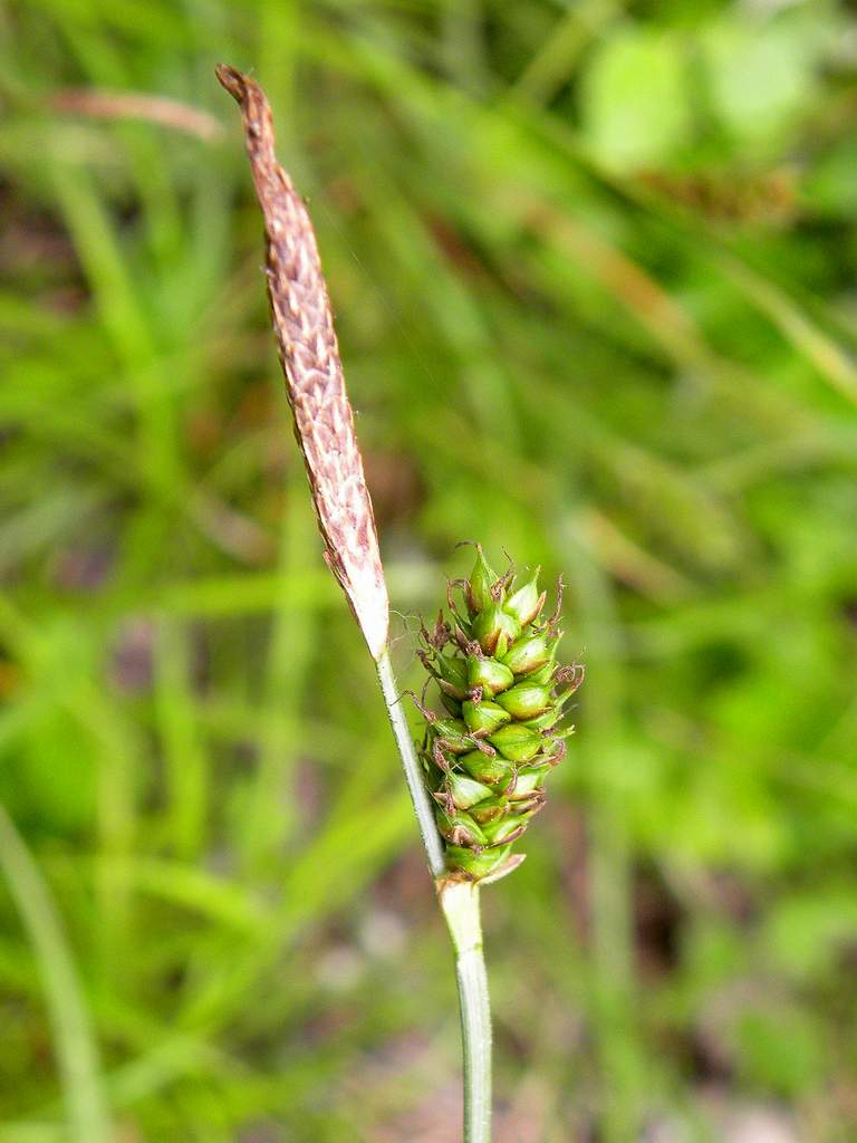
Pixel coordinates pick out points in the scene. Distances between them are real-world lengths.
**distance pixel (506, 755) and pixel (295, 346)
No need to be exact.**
0.03 metres

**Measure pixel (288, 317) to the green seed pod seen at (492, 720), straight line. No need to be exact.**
0.03 metres

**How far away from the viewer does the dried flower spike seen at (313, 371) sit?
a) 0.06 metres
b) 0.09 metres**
b) 0.09 metres

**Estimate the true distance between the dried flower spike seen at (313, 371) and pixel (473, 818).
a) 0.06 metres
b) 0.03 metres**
b) 0.03 metres

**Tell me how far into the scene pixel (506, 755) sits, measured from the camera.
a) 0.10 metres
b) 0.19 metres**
a) 0.10 metres

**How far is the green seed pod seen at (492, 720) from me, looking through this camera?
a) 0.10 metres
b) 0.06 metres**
a) 0.10 metres

